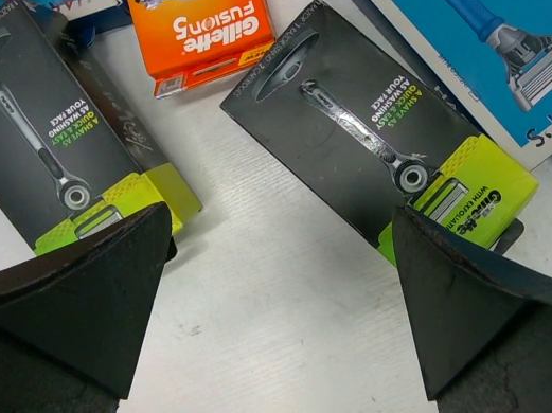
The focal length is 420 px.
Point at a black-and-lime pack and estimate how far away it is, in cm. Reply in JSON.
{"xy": [368, 137], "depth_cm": 26.1}
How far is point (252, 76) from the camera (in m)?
0.271
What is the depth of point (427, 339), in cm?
11.1
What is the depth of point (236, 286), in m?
0.322
